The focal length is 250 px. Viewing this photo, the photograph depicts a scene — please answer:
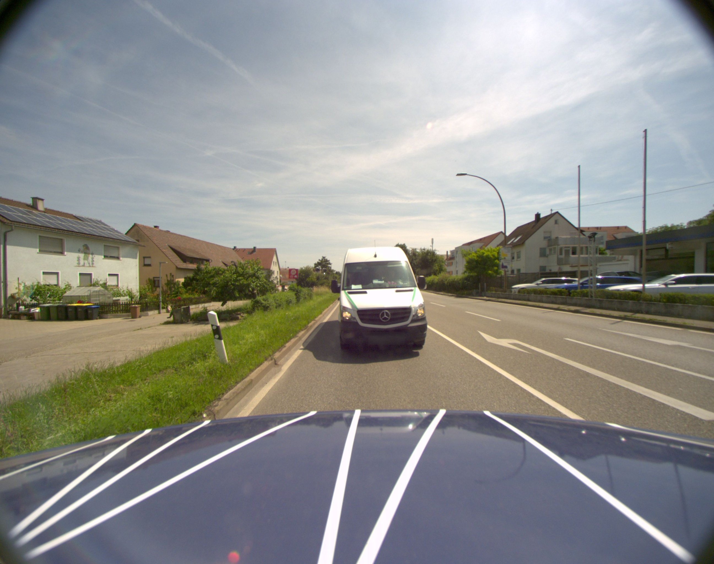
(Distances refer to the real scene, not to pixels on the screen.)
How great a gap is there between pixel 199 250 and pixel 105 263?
18.9 m

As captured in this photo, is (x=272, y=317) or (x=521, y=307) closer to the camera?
(x=272, y=317)

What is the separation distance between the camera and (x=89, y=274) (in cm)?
2269

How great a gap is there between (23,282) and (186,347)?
22112 mm

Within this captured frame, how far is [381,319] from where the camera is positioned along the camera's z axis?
5218 millimetres

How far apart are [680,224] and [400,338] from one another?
6128 centimetres

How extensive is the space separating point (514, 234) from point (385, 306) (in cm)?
5143

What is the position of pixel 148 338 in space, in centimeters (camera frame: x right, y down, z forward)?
(-906, 233, 1082)

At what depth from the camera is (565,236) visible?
3822 centimetres

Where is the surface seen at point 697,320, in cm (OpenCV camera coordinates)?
(1059, 113, 784)

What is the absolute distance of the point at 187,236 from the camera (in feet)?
141

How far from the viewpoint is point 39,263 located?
19.2 metres

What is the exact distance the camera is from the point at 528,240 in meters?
38.7

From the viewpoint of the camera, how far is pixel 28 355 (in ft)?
28.6

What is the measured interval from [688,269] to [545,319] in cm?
2165

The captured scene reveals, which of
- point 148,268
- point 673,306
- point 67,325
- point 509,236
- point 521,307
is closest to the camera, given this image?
point 673,306

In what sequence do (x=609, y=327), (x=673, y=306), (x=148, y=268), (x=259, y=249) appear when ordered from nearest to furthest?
(x=609, y=327), (x=673, y=306), (x=148, y=268), (x=259, y=249)

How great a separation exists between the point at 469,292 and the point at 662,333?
17.2 metres

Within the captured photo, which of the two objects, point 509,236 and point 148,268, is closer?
point 148,268

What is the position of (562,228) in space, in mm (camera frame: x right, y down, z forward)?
(31102, -8641, 38259)

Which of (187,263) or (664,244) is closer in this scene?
(664,244)

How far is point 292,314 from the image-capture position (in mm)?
12185

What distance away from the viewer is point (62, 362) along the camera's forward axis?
7559 mm
